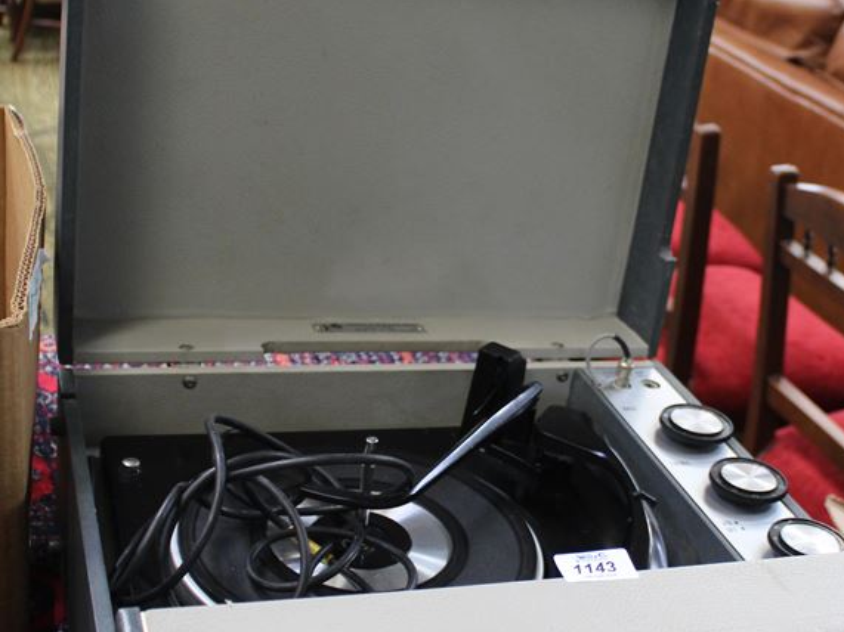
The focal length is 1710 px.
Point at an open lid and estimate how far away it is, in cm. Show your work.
Position in the image: (367, 96)
Edge pixels: (65, 96), (693, 96)
Apparent span = 693 − 65 = 628 px
True span ≈ 38.8 cm
Depth = focal length × true span ÷ apparent span = 1710 × 38.8 ÷ 628 = 105.6 cm
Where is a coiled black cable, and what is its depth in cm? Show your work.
Position in the image: (272, 508)
Edge pixels: (118, 557), (408, 493)
Apparent span = √((408 − 118)² + (557 − 493)²) = 297 px
True span ≈ 15.9 cm
Depth = focal length × true span ÷ apparent span = 1710 × 15.9 ÷ 297 = 91.5 cm
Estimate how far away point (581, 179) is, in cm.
114.9
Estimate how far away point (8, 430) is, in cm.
86.9
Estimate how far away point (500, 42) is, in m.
1.082
